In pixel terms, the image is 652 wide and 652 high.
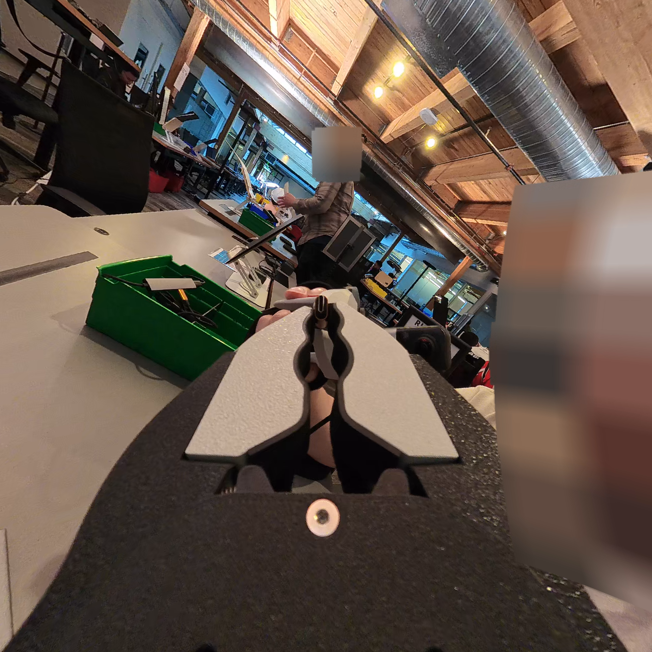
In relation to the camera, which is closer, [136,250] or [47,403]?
[47,403]

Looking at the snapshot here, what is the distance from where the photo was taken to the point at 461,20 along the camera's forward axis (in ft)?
5.851

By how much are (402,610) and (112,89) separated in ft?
12.845

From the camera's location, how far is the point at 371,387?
81 millimetres

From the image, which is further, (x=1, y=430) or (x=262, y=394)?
(x=1, y=430)

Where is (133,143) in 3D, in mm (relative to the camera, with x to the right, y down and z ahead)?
(-894, -845, 1269)

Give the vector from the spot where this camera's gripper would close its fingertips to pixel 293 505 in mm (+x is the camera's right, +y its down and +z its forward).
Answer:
(-5, 42, -93)

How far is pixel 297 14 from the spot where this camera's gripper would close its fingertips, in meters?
6.517

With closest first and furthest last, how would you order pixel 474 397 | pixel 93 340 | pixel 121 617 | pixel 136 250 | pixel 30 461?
pixel 121 617, pixel 30 461, pixel 93 340, pixel 474 397, pixel 136 250

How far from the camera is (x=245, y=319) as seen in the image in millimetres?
631

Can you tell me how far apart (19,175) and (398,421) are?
3301 mm

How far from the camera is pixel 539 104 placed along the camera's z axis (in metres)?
2.007

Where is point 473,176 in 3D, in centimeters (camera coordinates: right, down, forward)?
(233.1, -236.4, 433.2)

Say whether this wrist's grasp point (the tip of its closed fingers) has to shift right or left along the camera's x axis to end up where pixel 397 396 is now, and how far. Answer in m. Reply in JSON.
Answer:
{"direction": "right", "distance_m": 0.022}

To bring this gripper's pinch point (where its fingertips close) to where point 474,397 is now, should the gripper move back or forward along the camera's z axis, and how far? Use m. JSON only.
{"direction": "forward", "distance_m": 0.339}

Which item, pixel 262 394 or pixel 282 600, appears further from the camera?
pixel 262 394

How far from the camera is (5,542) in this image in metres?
0.211

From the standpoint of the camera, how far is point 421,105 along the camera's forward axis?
398.1 centimetres

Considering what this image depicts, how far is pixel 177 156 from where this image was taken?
4.089 metres

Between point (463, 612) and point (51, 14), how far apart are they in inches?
110.86

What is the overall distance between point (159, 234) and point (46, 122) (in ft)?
6.406

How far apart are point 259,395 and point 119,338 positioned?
47.2cm

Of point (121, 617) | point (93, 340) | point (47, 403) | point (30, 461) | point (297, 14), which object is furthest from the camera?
point (297, 14)

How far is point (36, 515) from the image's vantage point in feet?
0.761

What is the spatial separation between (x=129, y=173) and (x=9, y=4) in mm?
2016

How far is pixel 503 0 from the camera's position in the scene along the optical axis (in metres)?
1.687

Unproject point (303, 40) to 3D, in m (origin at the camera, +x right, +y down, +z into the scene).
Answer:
(-0.393, -5.049, 4.839)
